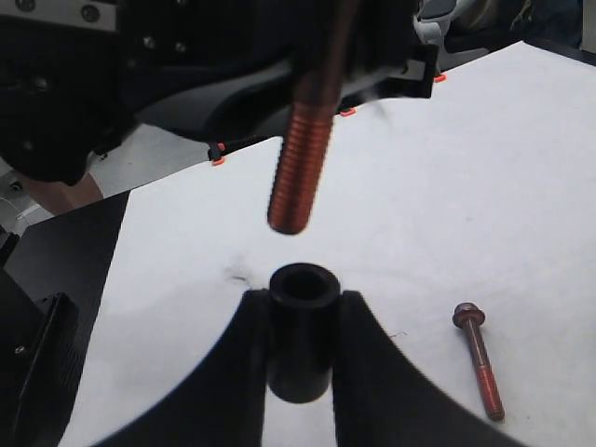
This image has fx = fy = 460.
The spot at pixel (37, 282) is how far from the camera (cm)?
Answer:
It's about 49.7 centimetres away.
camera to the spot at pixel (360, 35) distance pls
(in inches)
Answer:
The spot at pixel (360, 35) sits about 3.7 inches away.
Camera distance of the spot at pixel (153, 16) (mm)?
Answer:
Close to 105 millimetres.
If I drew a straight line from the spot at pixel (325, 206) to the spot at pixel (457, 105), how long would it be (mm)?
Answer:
It's about 228 millimetres.
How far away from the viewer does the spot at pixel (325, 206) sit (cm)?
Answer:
Approximately 47.4 centimetres.
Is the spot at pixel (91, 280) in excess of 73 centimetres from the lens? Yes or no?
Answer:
No.
